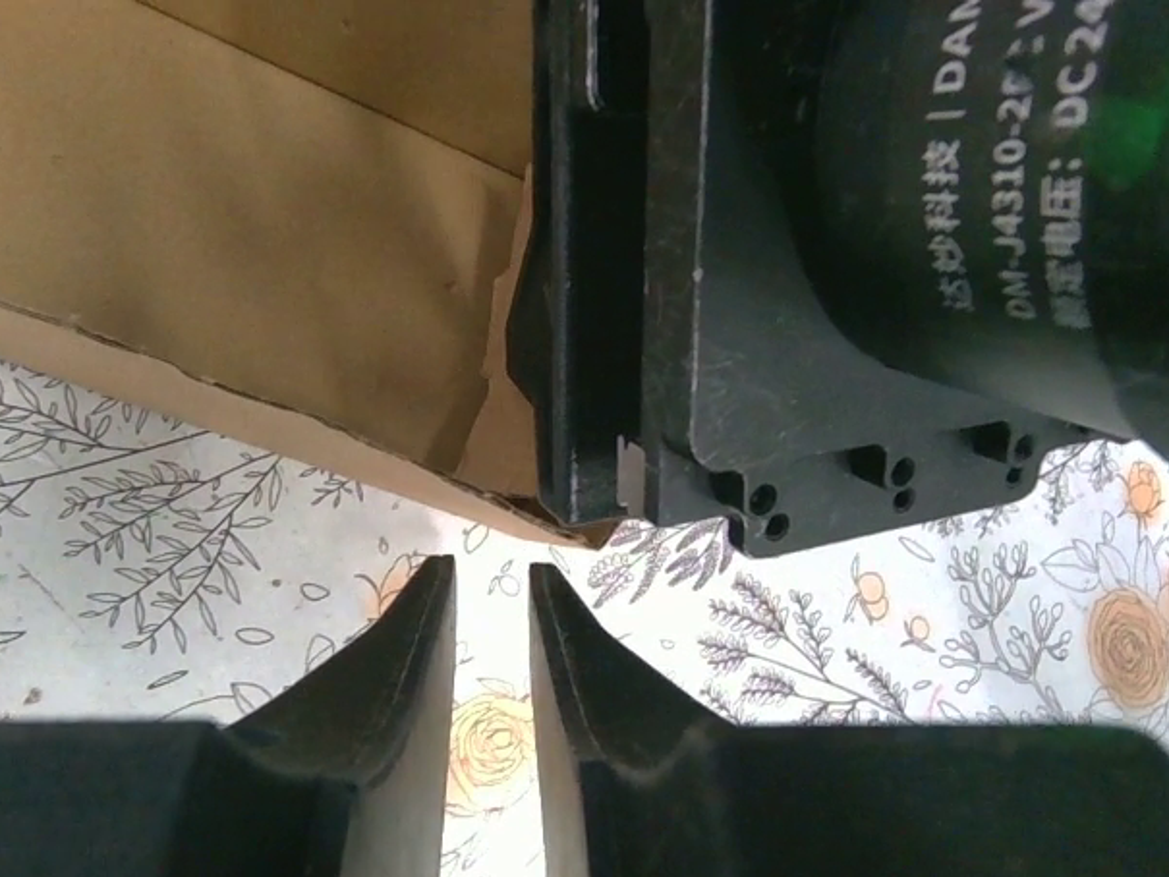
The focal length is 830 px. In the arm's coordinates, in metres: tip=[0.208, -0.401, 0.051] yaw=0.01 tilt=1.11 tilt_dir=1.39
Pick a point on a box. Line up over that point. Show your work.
Box: pixel (171, 198)
Going straight down, the gripper lands at: (496, 577)
Offset right in the picture ≈ -0.062 m
Offset up in the picture ≈ 0.086 m
Picture right, in the arm's axes = (cos(yaw), sin(yaw)) = (cos(0.01), sin(0.01)) = (1.000, 0.010)
Picture up, in the arm's axes = (-sin(yaw), cos(yaw)) = (-0.010, 1.000)
Move = offset right * picture right + offset up * picture up = -0.062 * (1.000, 0.010) + 0.086 * (-0.010, 1.000) = (-0.063, 0.085) m
Goal = tip + move = (0.208, -0.401) + (-0.063, 0.085) = (0.145, -0.316) m
Distance to move = sqrt((-0.063)^2 + 0.085^2) = 0.106 m
Lined up before moving (within 0.02 m)? 0.106 >= 0.02, so no
